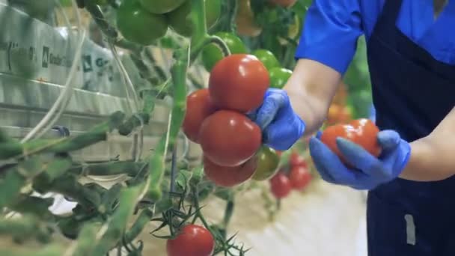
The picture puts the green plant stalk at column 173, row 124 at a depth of 100.9 cm.
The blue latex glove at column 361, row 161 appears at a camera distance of 103.0 cm.
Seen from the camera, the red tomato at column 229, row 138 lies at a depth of 103.7 cm.
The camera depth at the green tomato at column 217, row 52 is 140.3 cm.
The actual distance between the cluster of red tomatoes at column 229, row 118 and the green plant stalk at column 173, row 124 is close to 7.4 cm.
